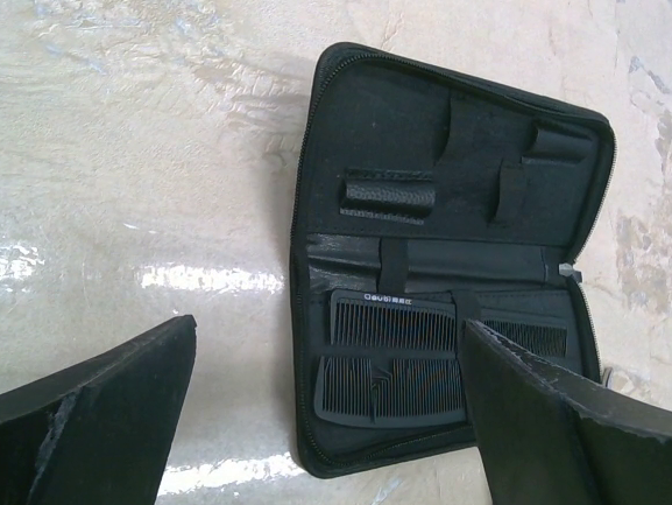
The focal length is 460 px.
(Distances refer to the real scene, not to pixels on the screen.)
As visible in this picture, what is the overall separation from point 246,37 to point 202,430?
0.199 meters

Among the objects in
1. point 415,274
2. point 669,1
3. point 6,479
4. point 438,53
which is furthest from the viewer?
point 669,1

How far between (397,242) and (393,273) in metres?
0.018

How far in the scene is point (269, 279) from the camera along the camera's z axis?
228mm

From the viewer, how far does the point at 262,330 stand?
0.222m

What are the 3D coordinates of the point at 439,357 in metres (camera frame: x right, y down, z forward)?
(0.059, 0.060, 0.257)

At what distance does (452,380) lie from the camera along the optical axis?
0.837 ft

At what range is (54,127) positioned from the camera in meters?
0.197

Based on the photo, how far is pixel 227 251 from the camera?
221 millimetres

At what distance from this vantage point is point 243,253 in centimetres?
22.4

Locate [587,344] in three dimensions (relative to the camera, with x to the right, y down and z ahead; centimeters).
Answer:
(17.5, 6.4, 30.7)

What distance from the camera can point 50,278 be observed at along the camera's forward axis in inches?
7.37

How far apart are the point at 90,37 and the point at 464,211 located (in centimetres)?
21.0

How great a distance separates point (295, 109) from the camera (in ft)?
0.821

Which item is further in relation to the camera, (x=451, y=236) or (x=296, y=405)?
(x=451, y=236)

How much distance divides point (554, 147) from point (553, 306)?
107 mm

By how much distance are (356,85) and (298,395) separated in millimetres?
148

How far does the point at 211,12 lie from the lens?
0.238 metres

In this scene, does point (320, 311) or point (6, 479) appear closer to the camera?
point (6, 479)

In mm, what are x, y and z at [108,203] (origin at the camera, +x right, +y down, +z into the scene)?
(-100, -21, 201)

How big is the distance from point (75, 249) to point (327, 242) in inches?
4.46

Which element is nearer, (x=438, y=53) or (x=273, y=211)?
(x=273, y=211)

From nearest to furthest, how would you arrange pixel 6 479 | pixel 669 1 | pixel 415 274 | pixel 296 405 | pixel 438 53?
1. pixel 6 479
2. pixel 296 405
3. pixel 415 274
4. pixel 438 53
5. pixel 669 1
